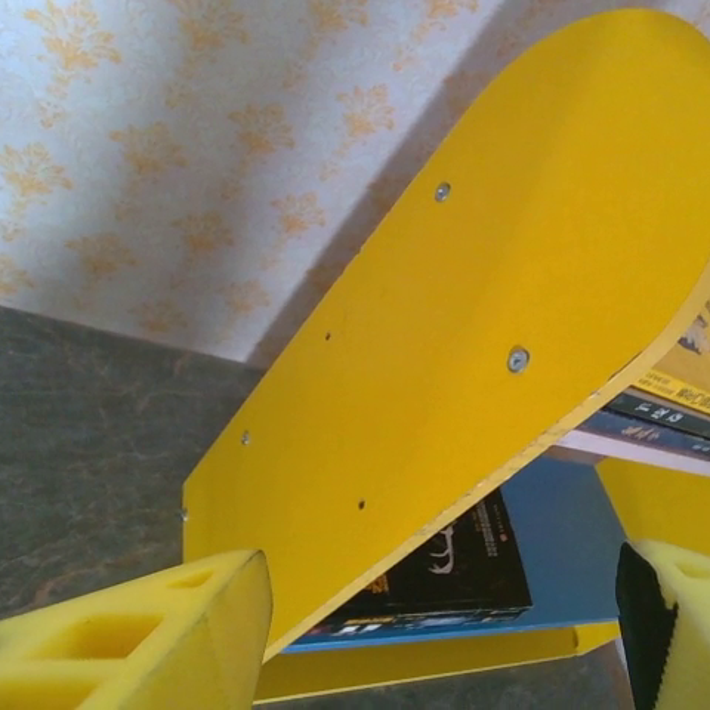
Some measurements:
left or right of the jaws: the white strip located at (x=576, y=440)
right
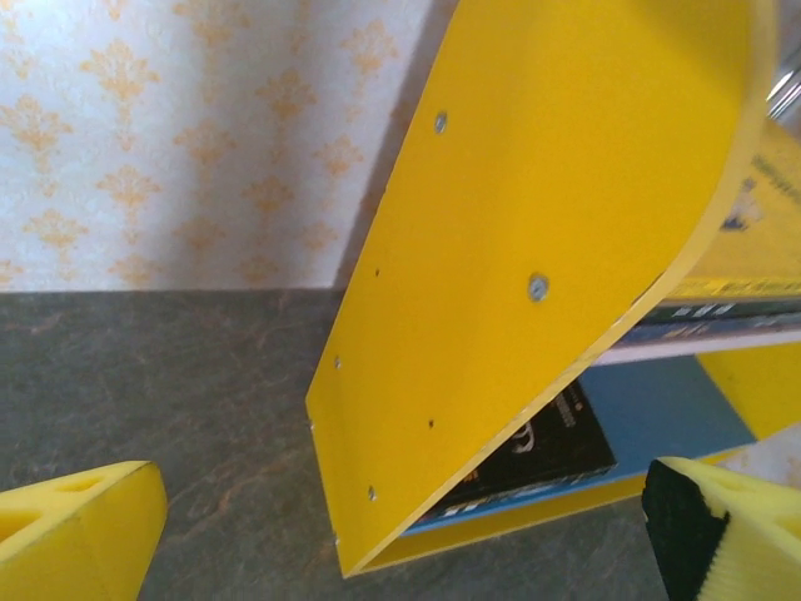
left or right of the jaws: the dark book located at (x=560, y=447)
right
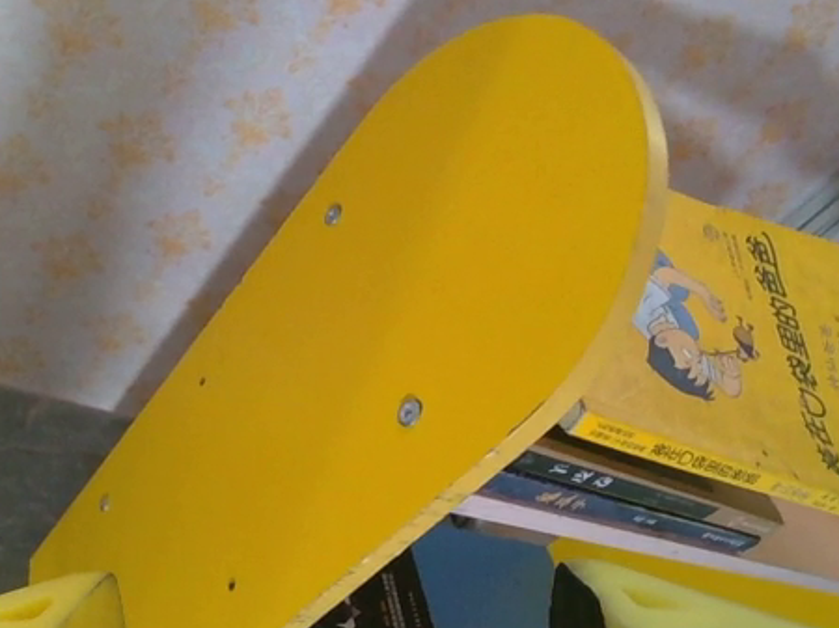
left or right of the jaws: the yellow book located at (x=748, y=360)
right
